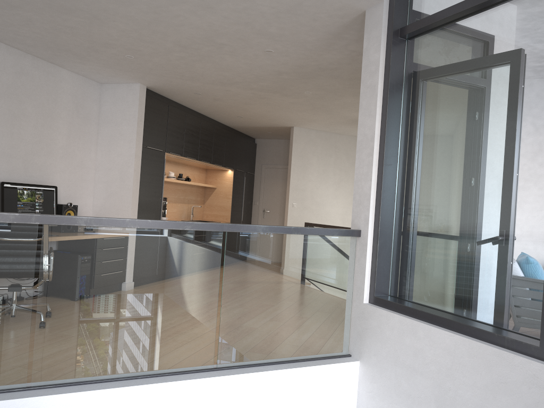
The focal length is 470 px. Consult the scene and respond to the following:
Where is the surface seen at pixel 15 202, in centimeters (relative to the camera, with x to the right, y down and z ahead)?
(-269, -2, 495)

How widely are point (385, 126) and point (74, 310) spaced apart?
7.39ft

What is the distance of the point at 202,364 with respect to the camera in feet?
9.30

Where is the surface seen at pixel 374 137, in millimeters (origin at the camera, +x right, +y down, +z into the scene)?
(711, -457, 3257)

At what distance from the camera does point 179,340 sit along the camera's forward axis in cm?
277

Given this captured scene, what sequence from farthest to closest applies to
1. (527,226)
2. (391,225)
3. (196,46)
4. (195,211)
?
(195,211) > (196,46) > (391,225) > (527,226)

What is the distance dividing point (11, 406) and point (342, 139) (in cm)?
762

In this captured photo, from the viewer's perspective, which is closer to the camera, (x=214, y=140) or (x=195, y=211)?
(x=214, y=140)

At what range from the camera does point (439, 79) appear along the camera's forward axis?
9.81ft

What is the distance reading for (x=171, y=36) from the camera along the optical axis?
14.1 feet

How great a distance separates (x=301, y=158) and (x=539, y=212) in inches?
253

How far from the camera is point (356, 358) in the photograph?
10.8ft

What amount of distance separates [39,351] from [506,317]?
95.8 inches

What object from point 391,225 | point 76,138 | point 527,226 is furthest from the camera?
point 76,138

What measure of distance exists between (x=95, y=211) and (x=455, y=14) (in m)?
5.04

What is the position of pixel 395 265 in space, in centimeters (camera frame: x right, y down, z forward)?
(85, 42, 324)

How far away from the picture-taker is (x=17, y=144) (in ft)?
16.7

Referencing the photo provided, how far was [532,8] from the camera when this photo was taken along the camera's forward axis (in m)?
2.45

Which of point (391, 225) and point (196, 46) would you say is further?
point (196, 46)

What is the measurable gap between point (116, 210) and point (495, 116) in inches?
192

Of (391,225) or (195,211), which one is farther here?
(195,211)

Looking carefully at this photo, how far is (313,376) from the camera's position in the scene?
10.1ft

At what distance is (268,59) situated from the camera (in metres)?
4.75
